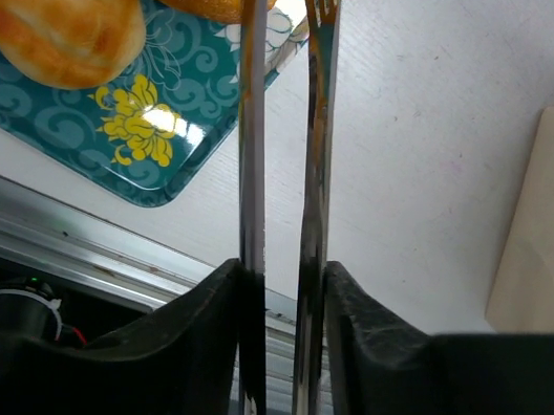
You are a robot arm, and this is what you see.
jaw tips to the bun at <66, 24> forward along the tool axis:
0.126 meters.
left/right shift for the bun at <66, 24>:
Left: 0.112 meters.
